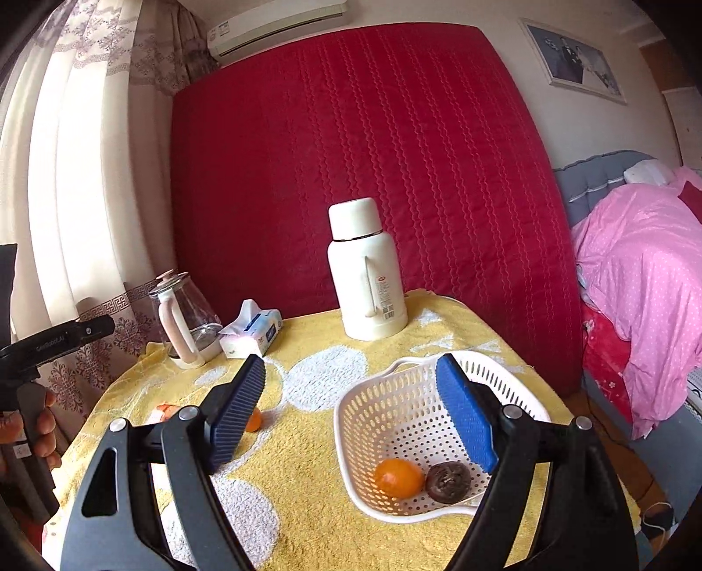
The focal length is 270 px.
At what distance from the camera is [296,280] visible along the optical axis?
1.03m

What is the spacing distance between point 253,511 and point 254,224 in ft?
3.31

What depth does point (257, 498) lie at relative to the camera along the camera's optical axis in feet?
0.68

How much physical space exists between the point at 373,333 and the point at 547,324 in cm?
86.9

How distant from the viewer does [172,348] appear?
50.2cm

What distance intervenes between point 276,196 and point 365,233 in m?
0.70

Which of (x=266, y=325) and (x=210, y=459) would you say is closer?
(x=210, y=459)

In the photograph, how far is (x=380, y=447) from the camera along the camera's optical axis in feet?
0.81

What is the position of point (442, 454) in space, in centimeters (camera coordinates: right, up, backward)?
(9.4, -16.6, -22.2)

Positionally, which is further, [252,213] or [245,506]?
[252,213]

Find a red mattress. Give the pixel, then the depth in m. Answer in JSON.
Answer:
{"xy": [372, 153], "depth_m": 0.957}

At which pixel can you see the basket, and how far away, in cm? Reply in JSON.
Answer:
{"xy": [346, 421], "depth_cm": 23.0}

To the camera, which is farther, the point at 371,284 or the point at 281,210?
the point at 281,210

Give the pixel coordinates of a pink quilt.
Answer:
(645, 264)

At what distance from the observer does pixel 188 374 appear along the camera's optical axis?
1.553 feet

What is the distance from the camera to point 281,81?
0.94 metres

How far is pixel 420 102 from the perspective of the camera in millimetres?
906

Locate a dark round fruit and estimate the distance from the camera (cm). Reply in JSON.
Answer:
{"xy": [448, 482], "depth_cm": 17.1}

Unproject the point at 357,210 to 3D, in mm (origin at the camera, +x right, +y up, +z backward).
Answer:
(16, 129, -436)

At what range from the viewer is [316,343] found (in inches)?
20.01

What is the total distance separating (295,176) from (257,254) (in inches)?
13.77
